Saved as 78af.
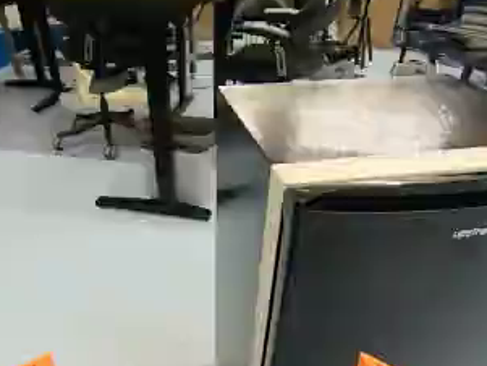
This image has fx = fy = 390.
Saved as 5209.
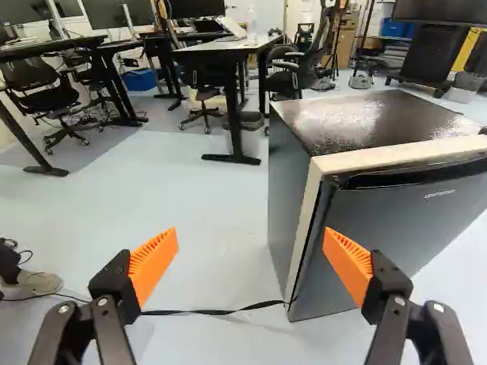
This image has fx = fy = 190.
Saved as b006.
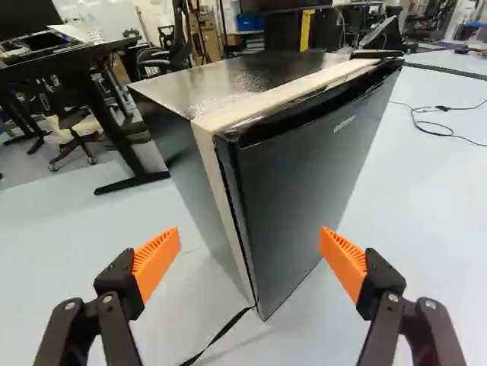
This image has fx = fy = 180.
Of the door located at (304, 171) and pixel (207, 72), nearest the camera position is the door located at (304, 171).
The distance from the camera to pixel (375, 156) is 1434 millimetres.
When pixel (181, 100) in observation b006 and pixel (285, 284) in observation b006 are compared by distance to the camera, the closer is pixel (181, 100) in observation b006.
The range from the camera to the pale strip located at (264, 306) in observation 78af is 537 millimetres.
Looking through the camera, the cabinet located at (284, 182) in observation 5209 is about 561 millimetres away.
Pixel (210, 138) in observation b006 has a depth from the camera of 214 millimetres.
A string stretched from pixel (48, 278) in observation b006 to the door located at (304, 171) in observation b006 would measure 1386 millimetres.
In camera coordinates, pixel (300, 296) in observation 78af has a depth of 467 millimetres.
